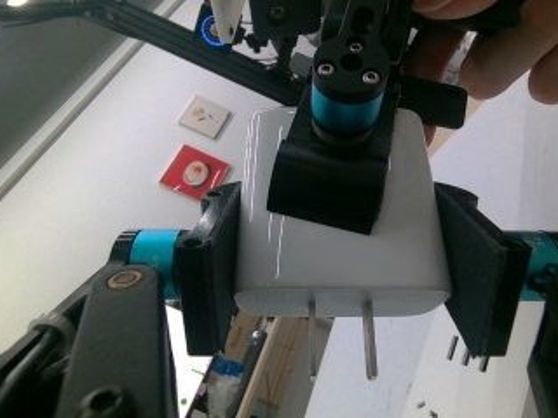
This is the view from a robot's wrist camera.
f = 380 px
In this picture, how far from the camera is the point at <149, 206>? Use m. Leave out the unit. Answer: 3.317
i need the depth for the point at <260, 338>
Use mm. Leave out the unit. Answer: 1667
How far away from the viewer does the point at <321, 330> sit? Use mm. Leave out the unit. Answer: 2018
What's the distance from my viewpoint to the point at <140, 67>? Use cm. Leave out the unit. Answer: 373.2
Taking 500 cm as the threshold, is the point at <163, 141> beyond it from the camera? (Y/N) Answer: N
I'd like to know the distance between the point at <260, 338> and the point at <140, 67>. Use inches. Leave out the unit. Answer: 122.2
